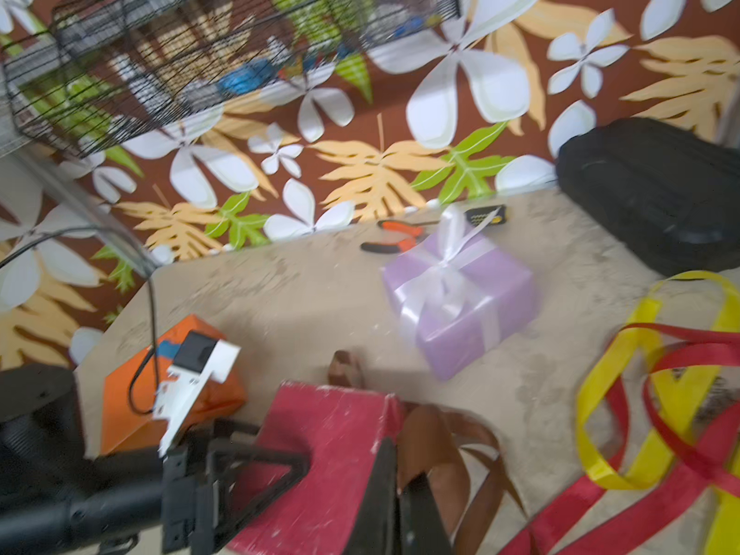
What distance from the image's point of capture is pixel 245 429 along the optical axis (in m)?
0.341

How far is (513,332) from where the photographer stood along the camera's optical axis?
352 mm

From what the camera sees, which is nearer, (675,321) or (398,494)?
(398,494)

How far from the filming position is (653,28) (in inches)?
14.65

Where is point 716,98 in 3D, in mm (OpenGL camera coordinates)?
(499, 240, -406)

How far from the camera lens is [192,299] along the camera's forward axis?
2.181 ft

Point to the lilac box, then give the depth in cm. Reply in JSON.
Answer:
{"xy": [471, 308], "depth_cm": 30.6}

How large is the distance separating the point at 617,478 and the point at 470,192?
455 mm

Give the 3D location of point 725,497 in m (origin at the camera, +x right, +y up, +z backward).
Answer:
(0.254, -0.147, -0.202)

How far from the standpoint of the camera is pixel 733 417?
0.225 metres

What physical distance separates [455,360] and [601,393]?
5.46 inches

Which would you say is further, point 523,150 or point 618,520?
point 523,150

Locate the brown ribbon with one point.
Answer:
(433,447)

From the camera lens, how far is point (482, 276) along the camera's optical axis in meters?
0.326

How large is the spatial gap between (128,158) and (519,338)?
30.28 inches

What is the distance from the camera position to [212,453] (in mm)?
232

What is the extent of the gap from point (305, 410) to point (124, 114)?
23.43 inches

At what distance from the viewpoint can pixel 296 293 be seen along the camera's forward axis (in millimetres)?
552

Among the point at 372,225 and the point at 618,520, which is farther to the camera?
the point at 372,225
